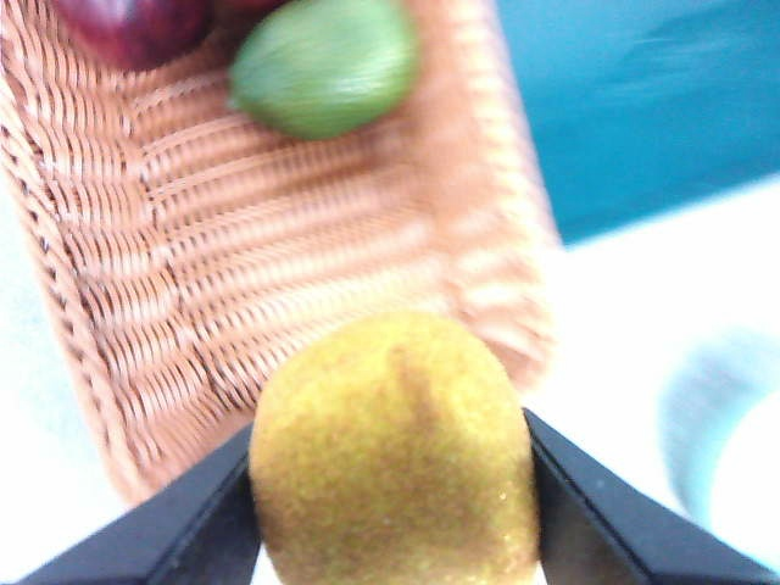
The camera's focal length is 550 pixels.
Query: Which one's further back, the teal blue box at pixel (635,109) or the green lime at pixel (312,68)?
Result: the teal blue box
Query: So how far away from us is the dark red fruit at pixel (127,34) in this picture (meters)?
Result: about 0.229 m
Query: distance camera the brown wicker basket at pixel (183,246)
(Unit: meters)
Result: about 0.273 m
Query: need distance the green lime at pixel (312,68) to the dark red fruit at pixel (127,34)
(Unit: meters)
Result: about 0.077 m
